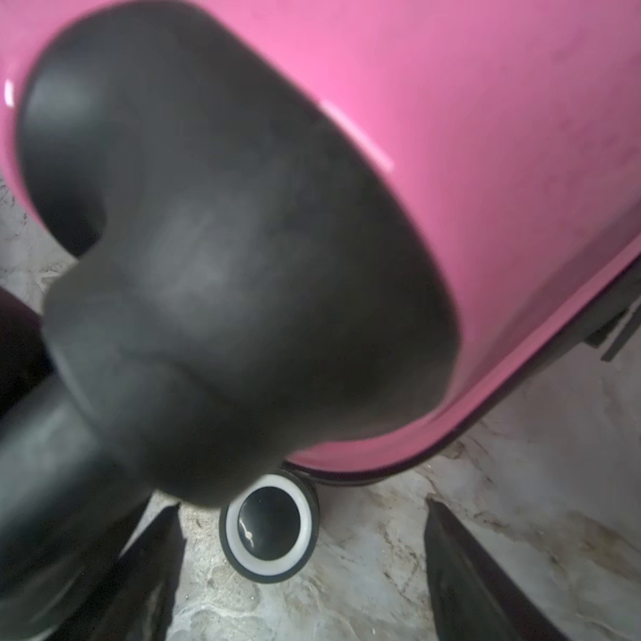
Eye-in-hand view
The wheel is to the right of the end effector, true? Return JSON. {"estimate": false}
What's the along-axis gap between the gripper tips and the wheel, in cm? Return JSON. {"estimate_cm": 6.4}
